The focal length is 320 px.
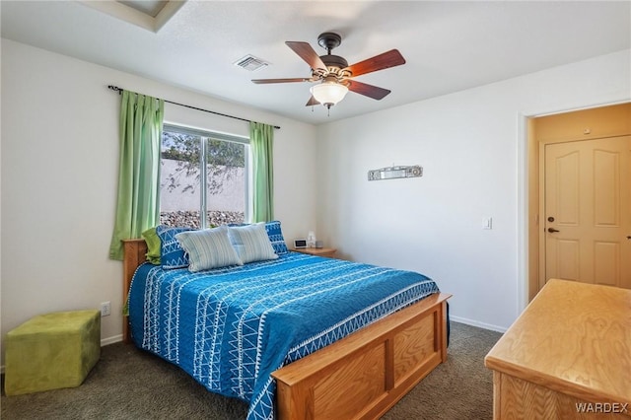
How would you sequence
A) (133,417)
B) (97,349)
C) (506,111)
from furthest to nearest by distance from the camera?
(506,111)
(97,349)
(133,417)

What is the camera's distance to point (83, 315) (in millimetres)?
2473

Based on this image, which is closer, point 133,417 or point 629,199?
point 133,417

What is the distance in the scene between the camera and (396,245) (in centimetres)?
398

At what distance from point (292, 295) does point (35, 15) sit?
2502 mm

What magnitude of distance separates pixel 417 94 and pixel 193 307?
306 centimetres

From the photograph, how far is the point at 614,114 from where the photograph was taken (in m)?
3.47

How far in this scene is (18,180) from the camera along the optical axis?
243cm

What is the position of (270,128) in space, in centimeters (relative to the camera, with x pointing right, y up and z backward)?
(-59, 108, -418)

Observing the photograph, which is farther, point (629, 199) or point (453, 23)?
point (629, 199)

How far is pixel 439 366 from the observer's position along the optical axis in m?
2.44

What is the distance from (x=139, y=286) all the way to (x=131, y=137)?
137cm

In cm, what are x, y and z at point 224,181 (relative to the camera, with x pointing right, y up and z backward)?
(-111, 34, -383)

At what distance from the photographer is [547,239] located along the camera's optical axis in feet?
12.9

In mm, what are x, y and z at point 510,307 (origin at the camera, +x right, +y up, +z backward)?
(1904, -949, -3086)

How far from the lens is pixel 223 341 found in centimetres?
181

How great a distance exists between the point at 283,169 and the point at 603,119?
381 centimetres

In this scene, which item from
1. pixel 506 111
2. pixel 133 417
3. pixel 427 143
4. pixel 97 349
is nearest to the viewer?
pixel 133 417

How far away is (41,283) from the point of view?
2531mm

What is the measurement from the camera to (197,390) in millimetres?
2131

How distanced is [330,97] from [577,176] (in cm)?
330

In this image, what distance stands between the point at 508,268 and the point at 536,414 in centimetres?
265
